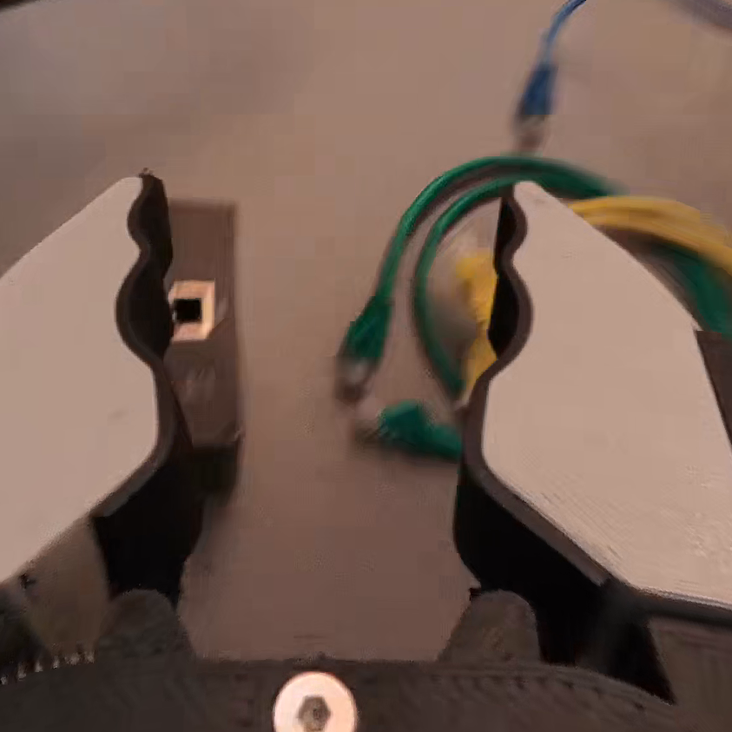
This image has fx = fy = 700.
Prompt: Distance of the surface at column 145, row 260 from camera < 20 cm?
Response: Yes.

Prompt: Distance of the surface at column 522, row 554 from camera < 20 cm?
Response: Yes.

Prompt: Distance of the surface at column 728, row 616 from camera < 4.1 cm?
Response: No.

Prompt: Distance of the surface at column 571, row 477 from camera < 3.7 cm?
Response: No.

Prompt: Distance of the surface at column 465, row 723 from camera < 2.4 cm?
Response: No.

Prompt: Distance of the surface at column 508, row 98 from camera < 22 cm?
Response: No.

